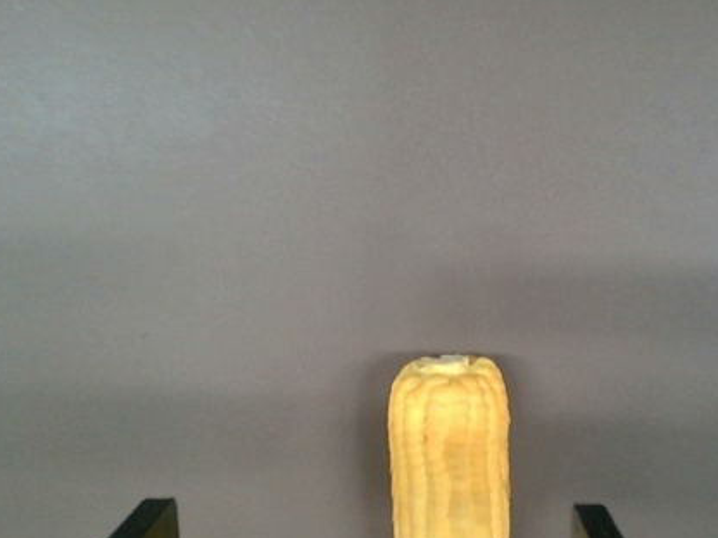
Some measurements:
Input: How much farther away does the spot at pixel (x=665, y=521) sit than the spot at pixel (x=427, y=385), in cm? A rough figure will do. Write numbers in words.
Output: four centimetres
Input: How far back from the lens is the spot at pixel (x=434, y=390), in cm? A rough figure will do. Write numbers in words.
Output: twenty-five centimetres
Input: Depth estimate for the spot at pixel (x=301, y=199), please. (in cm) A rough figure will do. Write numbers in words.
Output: twenty-nine centimetres
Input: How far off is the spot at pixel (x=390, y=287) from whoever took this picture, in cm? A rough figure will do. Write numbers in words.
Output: twenty-nine centimetres
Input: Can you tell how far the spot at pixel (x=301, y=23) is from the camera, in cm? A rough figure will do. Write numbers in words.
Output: twenty-eight centimetres
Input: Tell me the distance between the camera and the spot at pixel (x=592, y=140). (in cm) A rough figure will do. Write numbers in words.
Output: twenty-eight centimetres
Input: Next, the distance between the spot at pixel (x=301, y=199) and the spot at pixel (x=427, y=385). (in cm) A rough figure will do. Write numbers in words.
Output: ten centimetres
